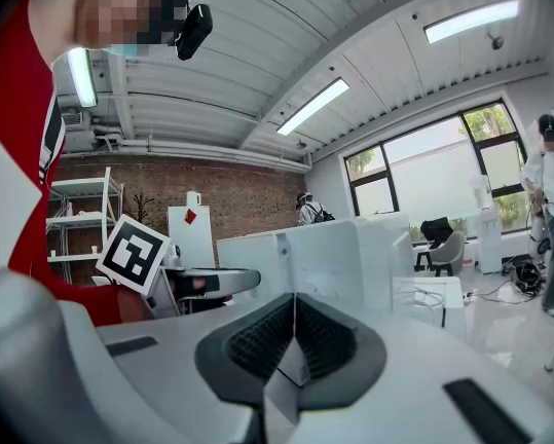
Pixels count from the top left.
**Question:** how far apart the spot at x=168, y=214 and the microwave @ x=325, y=256
Measure in metres.
**Answer:** 2.12 m

**Question:** depth check: the microwave @ x=325, y=256 vs the spot at x=219, y=135, which is farther
**Answer:** the spot at x=219, y=135

**Question:** What's the distance from my viewpoint to the spot at x=150, y=227 (metres)?
**Answer:** 2.03 m

**Question:** Can you tell me which is farther away, the spot at x=242, y=231 or the spot at x=191, y=148?
**Answer:** the spot at x=242, y=231

**Question:** How far does the spot at x=168, y=214 lie from the point of view of this shot (metres)?
**Answer:** 1.74 m

**Question:** From the camera, how far is the spot at x=241, y=112 (metres)?
**Answer:** 2.05 m

